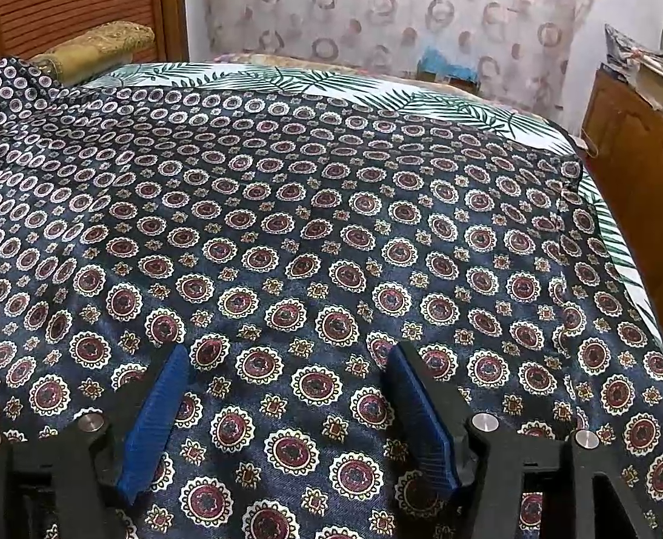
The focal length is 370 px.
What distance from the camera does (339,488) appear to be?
0.311ft

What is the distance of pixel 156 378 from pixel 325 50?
2.07 meters

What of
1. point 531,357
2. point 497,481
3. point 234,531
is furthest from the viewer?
point 531,357

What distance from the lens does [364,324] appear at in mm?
138

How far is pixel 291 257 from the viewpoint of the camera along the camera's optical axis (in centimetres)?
16.0

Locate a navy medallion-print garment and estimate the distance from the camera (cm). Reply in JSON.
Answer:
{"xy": [290, 228], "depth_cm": 17.3}

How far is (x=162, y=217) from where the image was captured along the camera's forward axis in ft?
0.56

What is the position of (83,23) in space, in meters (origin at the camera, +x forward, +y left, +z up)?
(0.803, 0.726, 0.741)

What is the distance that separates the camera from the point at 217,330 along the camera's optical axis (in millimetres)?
131

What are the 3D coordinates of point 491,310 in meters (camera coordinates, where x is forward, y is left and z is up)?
(0.149, -0.066, -0.017)

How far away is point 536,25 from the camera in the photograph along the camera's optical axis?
1.48 m

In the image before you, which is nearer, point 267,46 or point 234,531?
point 234,531

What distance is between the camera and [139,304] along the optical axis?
0.437ft

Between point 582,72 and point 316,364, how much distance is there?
227.8cm

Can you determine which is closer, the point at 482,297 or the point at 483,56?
the point at 482,297

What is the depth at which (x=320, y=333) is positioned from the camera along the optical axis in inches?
5.27

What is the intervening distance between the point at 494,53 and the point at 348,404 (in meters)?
2.08

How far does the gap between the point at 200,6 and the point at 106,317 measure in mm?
2243
